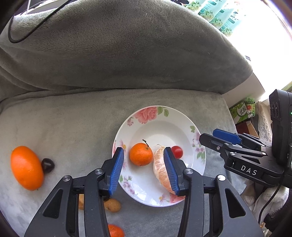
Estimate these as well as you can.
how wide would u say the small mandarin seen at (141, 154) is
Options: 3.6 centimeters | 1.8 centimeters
3.6 centimeters
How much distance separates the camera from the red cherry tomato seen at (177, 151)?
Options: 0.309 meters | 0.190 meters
0.190 meters
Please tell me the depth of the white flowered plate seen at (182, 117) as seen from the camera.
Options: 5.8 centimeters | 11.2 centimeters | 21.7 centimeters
21.7 centimeters
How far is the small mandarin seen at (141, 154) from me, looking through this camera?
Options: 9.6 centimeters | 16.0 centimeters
16.0 centimeters
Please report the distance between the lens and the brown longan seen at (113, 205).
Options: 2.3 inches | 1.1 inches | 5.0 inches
5.0 inches
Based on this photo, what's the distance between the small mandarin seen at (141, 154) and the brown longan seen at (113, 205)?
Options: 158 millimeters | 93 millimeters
93 millimeters
